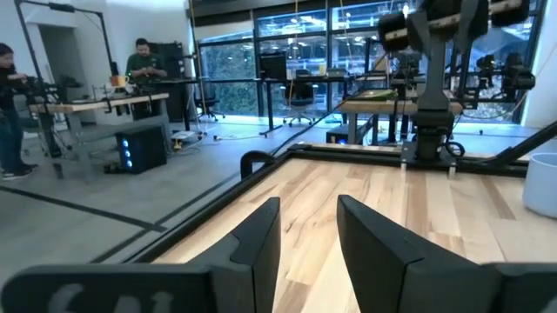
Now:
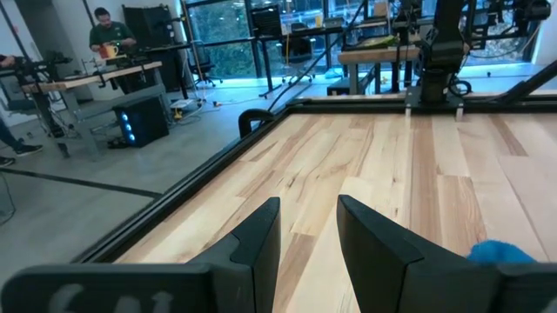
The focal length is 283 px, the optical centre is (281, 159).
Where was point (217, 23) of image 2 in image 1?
[225, 62]
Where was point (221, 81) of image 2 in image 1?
[223, 116]
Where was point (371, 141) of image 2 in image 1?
[367, 192]
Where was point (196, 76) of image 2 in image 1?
[200, 110]
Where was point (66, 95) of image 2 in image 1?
[71, 117]
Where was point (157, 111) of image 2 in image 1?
[158, 141]
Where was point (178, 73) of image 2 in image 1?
[183, 105]
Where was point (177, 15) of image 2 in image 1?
[190, 52]
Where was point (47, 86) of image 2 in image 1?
[54, 107]
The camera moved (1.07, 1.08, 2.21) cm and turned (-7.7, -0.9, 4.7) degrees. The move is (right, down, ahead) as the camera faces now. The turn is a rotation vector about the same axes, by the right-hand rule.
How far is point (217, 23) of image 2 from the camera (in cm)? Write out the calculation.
Same point in image 1: (225, 62)
Lens distortion: small
Corrected for the turn = (225, 62) rotated by (7.7, 0.9, -4.7) degrees = (217, 23)
Parallax in x = 217 - 217 = 0 px, too small to triangulate
Estimated depth: about 478.8 cm
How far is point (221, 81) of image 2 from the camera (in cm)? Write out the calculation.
Same point in image 1: (223, 116)
Lens distortion: small
Corrected for the turn = (223, 116) rotated by (7.7, 0.9, -4.7) degrees = (221, 81)
Parallax in x = 221 - 221 = 0 px, too small to triangulate
Estimated depth: about 524.3 cm
